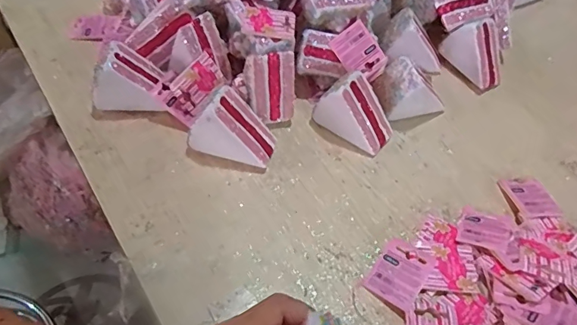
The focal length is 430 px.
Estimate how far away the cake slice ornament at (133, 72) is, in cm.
48.2
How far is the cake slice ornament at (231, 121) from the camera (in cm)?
45.4
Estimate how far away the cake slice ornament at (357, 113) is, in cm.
49.0
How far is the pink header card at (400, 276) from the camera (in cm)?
40.0
